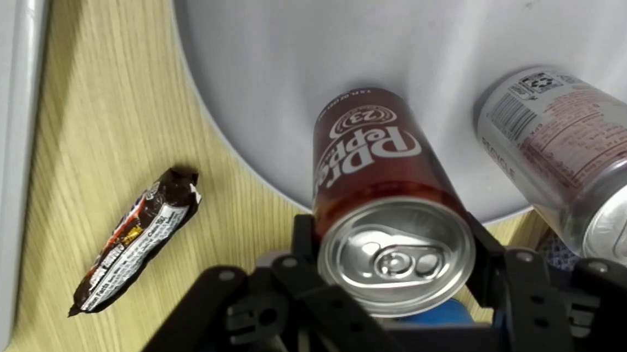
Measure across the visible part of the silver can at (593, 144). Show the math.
True size ≈ 6.0 cm
Endpoints: (548, 224), (619, 100)
Size in the image = √((619 − 548)² + (224 − 100)²) = 143 px
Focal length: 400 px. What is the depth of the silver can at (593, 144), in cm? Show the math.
Depth = focal length × true size ÷ size in the image = 400 × 6.0 ÷ 143 = 16.8 cm
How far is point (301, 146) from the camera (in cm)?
23.9
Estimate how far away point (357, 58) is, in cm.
21.5
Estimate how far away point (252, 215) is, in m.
0.272
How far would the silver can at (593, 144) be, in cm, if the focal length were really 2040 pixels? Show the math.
Depth = focal length × true size ÷ size in the image = 2040 × 6.0 ÷ 143 = 85.6 cm
